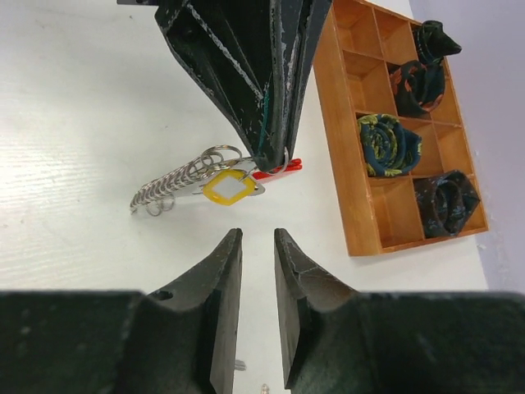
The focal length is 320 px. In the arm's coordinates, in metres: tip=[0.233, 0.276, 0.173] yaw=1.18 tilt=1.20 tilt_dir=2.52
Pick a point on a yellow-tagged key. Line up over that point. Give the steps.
Yellow-tagged key: at (225, 187)
Spot straight below the gripper: (165, 255)
Offset right in the picture: about -0.001 m
Offset up in the picture: about 0.031 m
Picture right, in the arm's axes = (cos(yaw), sin(yaw)) = (cos(1.18), sin(1.18)) = (0.381, 0.925)
Picture up, in the arm's axes = (-sin(yaw), cos(yaw)) = (-0.925, 0.381)
Move = offset right * picture right + offset up * picture up = -0.001 * (0.381, 0.925) + 0.031 * (-0.925, 0.381) = (-0.029, 0.011) m
New position = tip + move = (0.233, 0.276) + (-0.029, 0.011) = (0.204, 0.287) m
Length of the move = sqrt((-0.029)^2 + 0.011^2) = 0.031 m
Already lined up (within 0.02 m)? 0.031 >= 0.02, so no
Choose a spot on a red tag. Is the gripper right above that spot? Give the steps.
Red tag: at (283, 167)
Spot straight below the gripper: (165, 255)
Offset right in the picture: about 0.010 m
Offset up in the picture: about 0.032 m
Picture right, in the arm's axes = (cos(yaw), sin(yaw)) = (cos(1.18), sin(1.18)) = (0.381, 0.925)
Picture up, in the arm's axes = (-sin(yaw), cos(yaw)) = (-0.925, 0.381)
Move = offset right * picture right + offset up * picture up = 0.010 * (0.381, 0.925) + 0.032 * (-0.925, 0.381) = (-0.026, 0.021) m
New position = tip + move = (0.233, 0.276) + (-0.026, 0.021) = (0.207, 0.297) m
Length of the move = sqrt((-0.026)^2 + 0.021^2) = 0.033 m
Lined up (within 0.02 m)? 0.033 >= 0.02, so no
